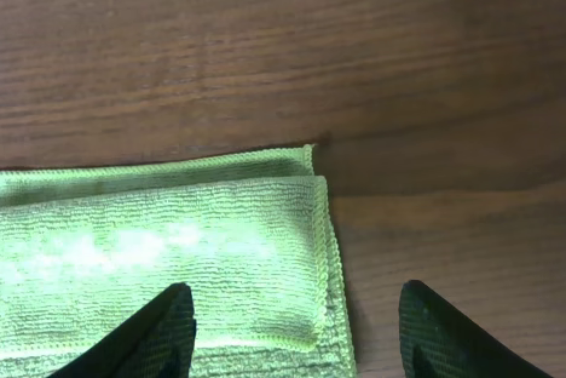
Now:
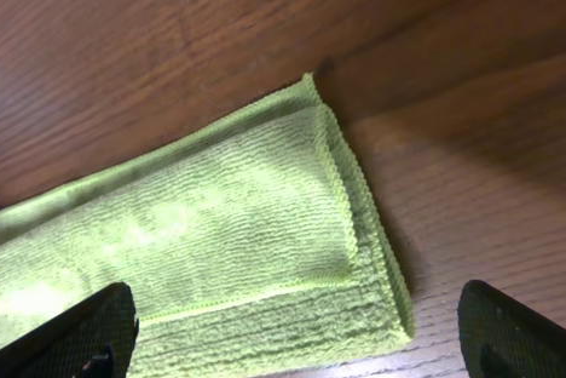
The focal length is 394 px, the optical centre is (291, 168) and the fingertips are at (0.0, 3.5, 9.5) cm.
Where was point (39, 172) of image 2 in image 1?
out of view
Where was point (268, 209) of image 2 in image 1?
[241, 259]
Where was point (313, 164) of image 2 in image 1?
[304, 231]
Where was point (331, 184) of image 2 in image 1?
[316, 254]
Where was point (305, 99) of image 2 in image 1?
[301, 165]
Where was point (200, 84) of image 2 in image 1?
[201, 117]
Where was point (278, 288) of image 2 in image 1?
[231, 339]
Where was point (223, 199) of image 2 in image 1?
[198, 238]
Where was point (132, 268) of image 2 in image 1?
[64, 285]
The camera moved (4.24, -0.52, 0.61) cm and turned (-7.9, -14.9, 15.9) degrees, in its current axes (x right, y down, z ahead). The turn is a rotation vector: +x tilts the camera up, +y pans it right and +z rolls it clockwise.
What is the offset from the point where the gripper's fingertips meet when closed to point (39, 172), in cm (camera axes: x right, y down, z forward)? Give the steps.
Same point in image 1: out of view, so can't triangulate
Estimated depth ≈ 24.0 cm
Right of the camera ≈ -15.5 cm
Down from the camera ≈ 0.3 cm
From the fingertips = (right, down, depth) − fingertips = (-15.5, 0.3, 24.0) − (0.0, 3.5, 9.5) = (-15.5, -3.2, 14.5) cm
Would closing now pinch that exact spot? no
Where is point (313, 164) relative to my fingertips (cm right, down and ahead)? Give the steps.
Same point in image 1: (304, 231)
Lens distortion: small
Corrected for the turn = (304, 231) rotated by (7.9, 14.9, -15.9) degrees = (418, 157)
Shift in x = 418 − 313 = 105 px
Pixels from centre = 418 − 291 = 127 px
Depth = (focal length × move right − pixels from centre × move ahead) ÷ shift = (394 × 4.24 − 127 × 0.61) ÷ 105 = (1670.56 − 77.47) ÷ 105 = 1593.09 ÷ 105 = 15.2 cm
Right of the camera = (x − centre x) × depth ÷ focal length = (313 − 291) × 15.2 ÷ 394 = 0.8 cm
Down from the camera = (y − centre y) × depth ÷ focal length = (164 − 168) × 15.2 ÷ 394 = -0.2 cm
From the fingertips = (right, down, depth) − fingertips = (0.8, -0.2, 15.2) − (0.0, 3.5, 9.5) = (0.8, -3.7, 5.7) cm
Would closing now pinch that exact spot? no
